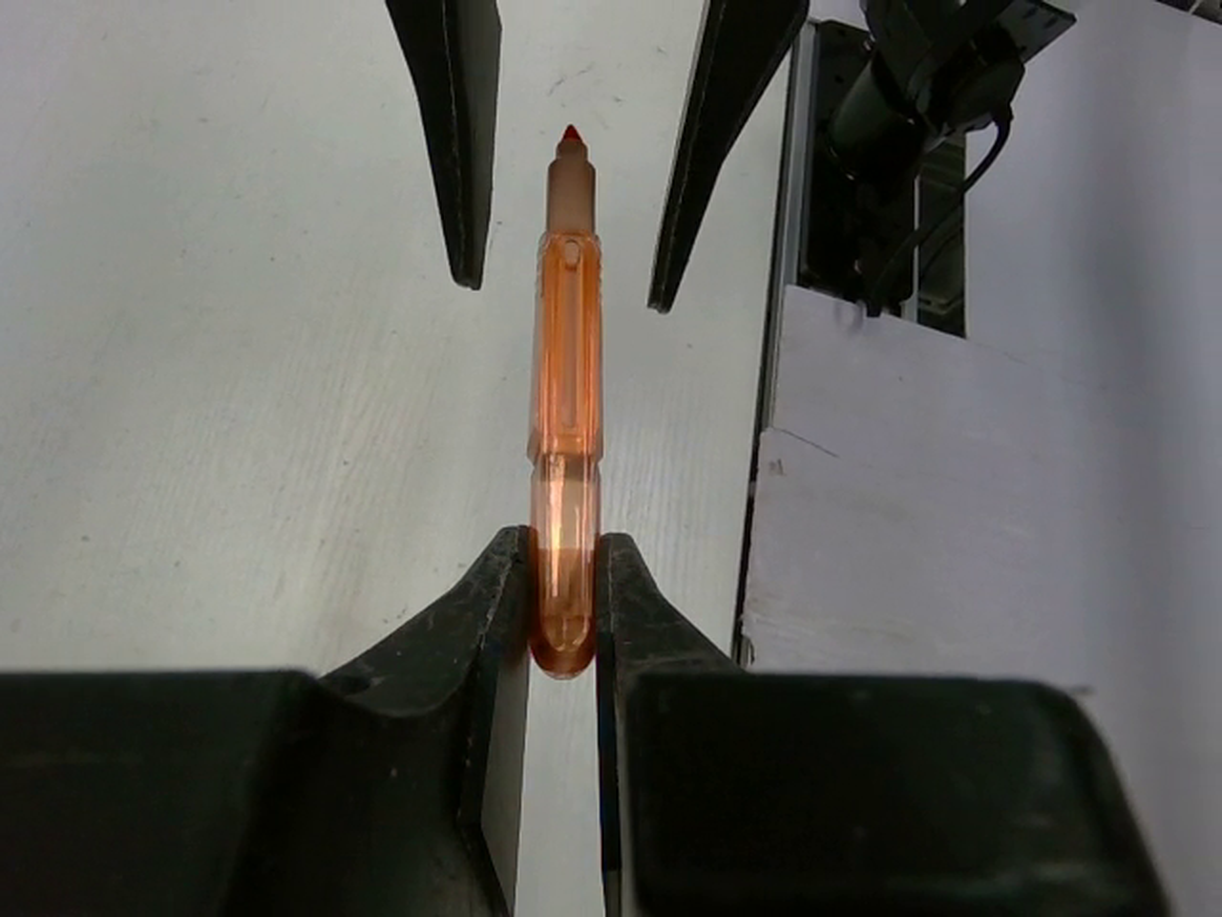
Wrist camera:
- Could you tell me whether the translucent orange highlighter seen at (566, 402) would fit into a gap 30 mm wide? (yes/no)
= yes
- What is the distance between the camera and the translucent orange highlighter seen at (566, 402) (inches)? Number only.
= 5.4
